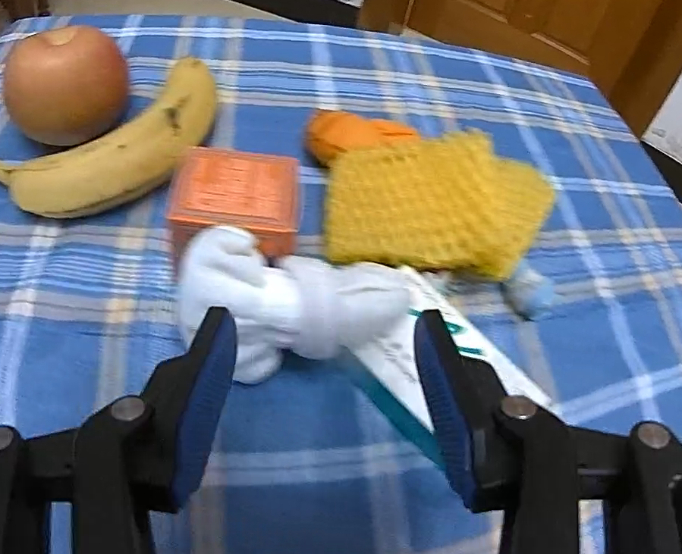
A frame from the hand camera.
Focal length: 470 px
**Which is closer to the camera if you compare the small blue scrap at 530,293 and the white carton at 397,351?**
The white carton.

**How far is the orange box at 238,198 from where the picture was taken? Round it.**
Around 17 centimeters.

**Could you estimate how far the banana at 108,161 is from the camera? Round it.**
Around 18 centimeters.

